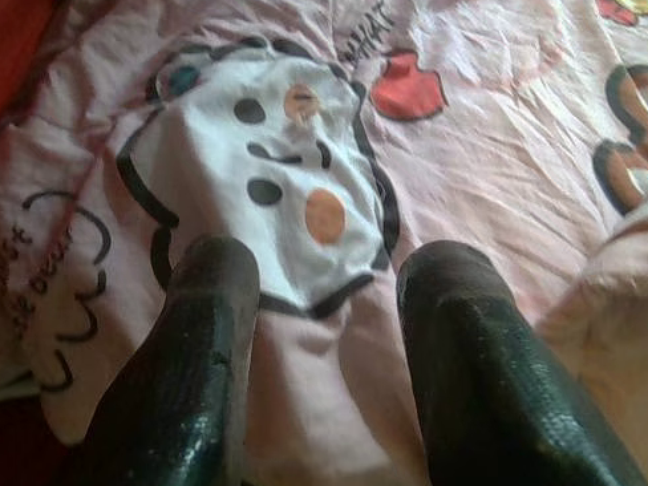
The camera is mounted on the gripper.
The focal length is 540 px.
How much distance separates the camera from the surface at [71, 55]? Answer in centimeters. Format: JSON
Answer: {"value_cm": 36.5}
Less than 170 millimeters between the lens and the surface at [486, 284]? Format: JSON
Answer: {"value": true}
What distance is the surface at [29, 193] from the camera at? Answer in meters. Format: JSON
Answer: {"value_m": 0.320}
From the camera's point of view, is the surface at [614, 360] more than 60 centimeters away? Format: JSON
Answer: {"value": false}
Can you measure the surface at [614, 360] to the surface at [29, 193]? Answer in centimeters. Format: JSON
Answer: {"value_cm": 35.2}
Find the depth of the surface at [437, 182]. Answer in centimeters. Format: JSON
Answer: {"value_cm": 36.3}
